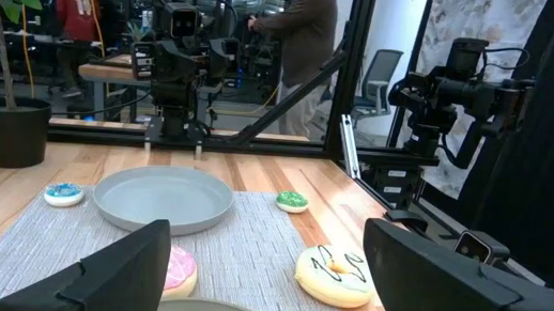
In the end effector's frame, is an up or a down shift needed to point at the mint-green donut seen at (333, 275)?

Down

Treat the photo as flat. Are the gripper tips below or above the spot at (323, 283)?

Above

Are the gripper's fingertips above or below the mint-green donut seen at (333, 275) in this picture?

Above

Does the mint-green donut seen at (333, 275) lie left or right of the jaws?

Right

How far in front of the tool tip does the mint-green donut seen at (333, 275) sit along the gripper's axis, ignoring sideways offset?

197 mm

